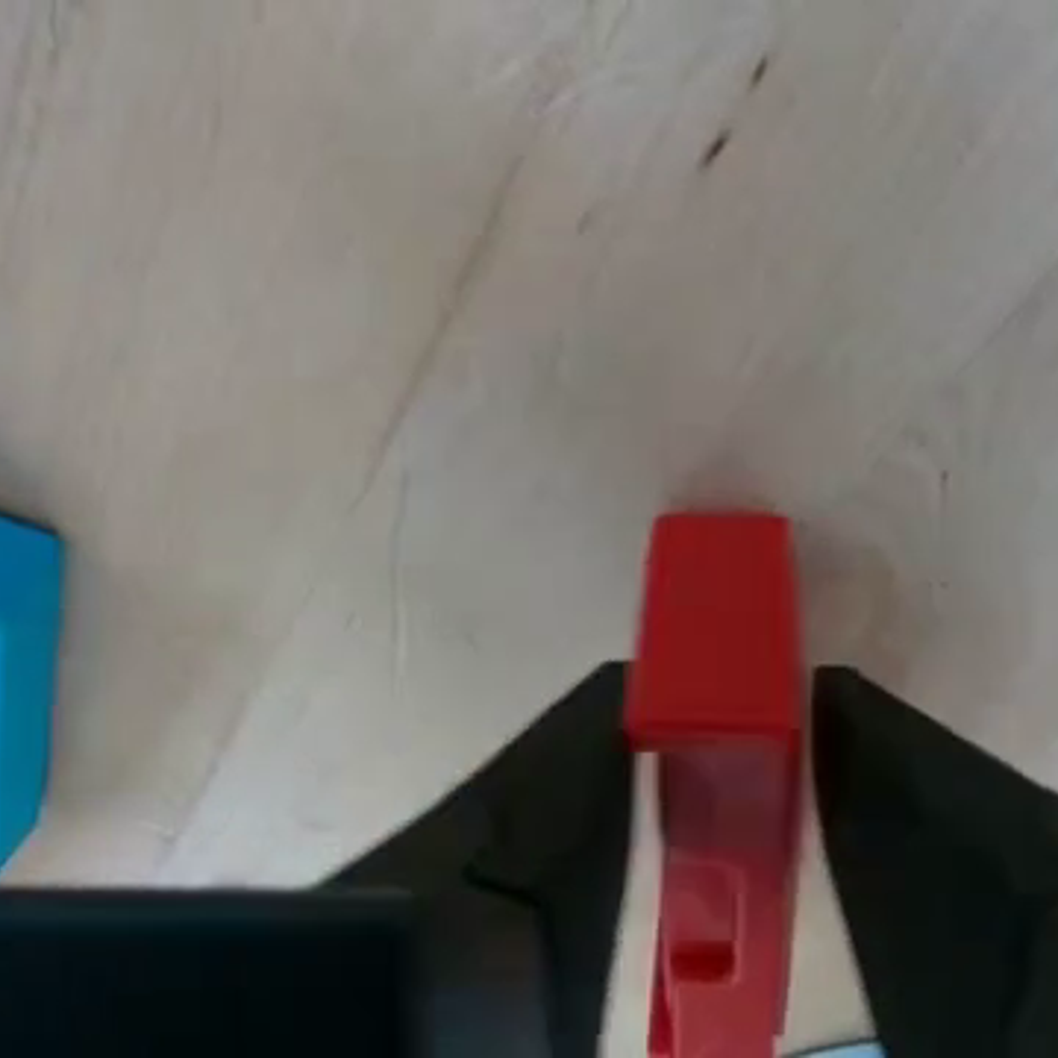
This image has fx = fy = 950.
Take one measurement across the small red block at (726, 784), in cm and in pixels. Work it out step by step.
Physical size ≈ 1.3 cm
Edge pixels: (659, 784), (803, 784)
Apparent size = 803 − 659 = 144 px
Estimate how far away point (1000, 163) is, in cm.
8.8
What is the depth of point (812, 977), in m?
0.161
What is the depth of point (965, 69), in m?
0.084
